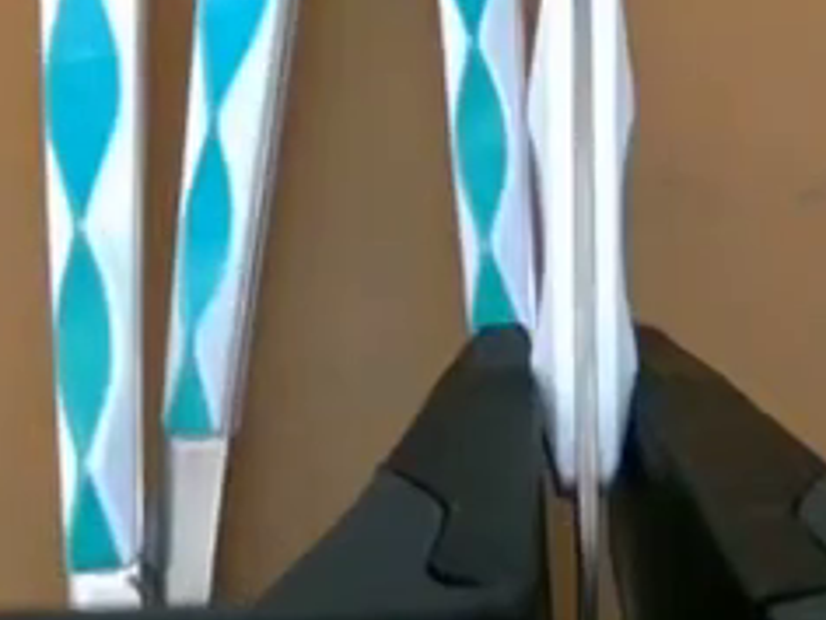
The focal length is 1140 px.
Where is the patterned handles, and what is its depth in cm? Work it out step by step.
Position in the image: (85, 99)
Opposite edges: (44, 130), (142, 129)
Size in pixels = √((142 - 44)² + (130 - 129)²) = 98 px
Actual size ≈ 1.2 cm
Depth = focal length · actual size / size in pixels = 1140 · 1.2 / 98 = 14.0 cm
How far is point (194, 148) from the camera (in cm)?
13.0
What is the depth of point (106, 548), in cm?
11.7
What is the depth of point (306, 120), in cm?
13.5
